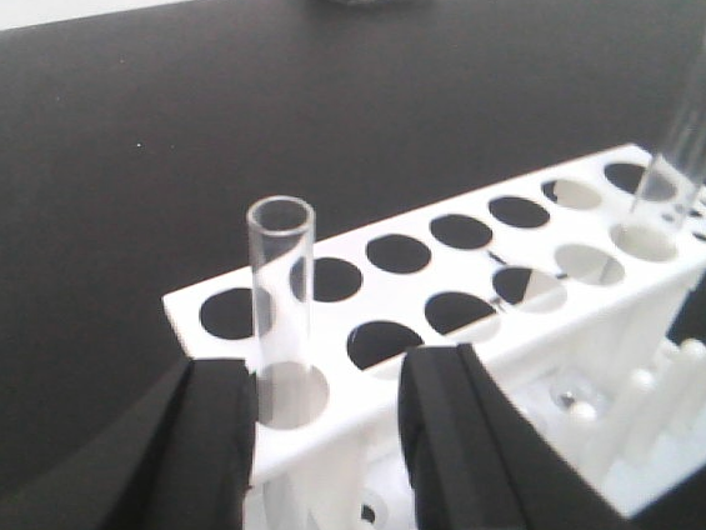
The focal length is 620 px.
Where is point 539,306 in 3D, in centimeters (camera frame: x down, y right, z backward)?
(1.4, 6.4, -21.8)

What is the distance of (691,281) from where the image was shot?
9.60 inches

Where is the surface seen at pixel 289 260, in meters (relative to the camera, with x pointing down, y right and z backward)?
(-0.001, -0.015, -0.143)

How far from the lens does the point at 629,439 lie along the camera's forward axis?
263 mm

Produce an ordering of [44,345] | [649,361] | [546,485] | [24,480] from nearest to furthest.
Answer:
[546,485], [24,480], [649,361], [44,345]

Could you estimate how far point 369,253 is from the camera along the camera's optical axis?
22.0 centimetres

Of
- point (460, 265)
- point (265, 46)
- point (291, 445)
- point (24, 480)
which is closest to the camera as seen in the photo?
point (291, 445)

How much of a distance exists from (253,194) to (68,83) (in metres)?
0.244

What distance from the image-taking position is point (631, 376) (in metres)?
0.229

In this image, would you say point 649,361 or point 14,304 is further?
point 14,304

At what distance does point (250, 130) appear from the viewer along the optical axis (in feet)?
1.602

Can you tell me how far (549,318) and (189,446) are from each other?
14.5cm

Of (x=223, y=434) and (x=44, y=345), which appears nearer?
(x=223, y=434)

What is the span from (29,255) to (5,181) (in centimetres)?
8.9

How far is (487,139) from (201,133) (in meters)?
0.228

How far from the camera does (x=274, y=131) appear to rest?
0.489 meters

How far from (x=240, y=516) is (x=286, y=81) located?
50.9 centimetres

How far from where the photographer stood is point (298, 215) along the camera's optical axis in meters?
0.147

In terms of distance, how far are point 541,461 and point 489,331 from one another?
12.3 centimetres

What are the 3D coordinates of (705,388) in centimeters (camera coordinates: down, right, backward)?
(5.1, 14.6, -26.9)

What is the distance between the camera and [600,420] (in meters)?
0.242

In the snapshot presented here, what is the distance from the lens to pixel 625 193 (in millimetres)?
270
